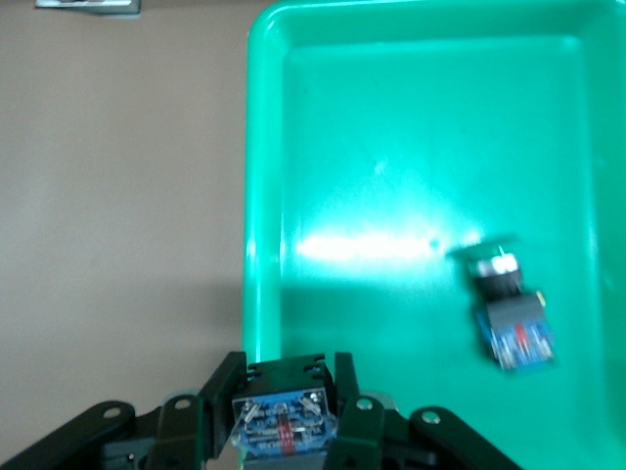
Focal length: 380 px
From this vantage point, how far off is the surface at column 601, row 277 in mm?

246

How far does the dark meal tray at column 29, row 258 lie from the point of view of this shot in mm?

not in view

Point to a green tray, then give the depth in mm.

column 391, row 128, 268 mm

